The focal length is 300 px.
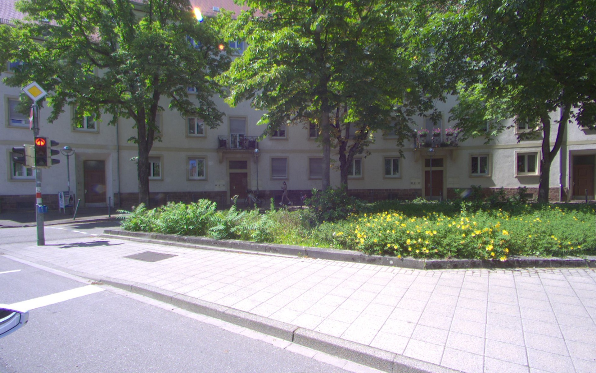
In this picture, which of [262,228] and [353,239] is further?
[262,228]

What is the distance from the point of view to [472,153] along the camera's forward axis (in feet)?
75.4

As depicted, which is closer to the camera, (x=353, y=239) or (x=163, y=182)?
(x=353, y=239)

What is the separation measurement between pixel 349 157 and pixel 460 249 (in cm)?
1594

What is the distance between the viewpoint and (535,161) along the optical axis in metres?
21.8

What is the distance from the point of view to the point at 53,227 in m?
12.3

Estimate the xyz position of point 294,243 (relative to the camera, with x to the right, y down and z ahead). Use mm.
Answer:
(-84, 1076, 6690)

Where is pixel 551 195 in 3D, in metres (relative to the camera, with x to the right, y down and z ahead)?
(17.74, 0.20, 21.35)

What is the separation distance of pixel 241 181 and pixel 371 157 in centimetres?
1038

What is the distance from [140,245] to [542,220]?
943 cm

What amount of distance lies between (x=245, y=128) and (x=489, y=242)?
20.8 metres

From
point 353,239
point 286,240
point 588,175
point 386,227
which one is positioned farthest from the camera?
point 588,175

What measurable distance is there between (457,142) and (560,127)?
586 centimetres

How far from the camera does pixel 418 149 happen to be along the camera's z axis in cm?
2297

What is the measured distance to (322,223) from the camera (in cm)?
759

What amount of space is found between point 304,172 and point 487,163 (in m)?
13.8

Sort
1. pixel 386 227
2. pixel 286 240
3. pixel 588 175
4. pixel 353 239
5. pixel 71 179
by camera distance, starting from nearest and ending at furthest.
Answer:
1. pixel 386 227
2. pixel 353 239
3. pixel 286 240
4. pixel 71 179
5. pixel 588 175

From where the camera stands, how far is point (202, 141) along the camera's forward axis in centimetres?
2259

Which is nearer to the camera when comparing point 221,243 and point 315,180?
point 221,243

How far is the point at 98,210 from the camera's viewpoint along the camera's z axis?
60.2ft

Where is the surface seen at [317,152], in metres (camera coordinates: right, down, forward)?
(1.50, -3.06, 24.26)

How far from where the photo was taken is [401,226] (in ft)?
18.0

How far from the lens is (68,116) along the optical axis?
62.9 feet
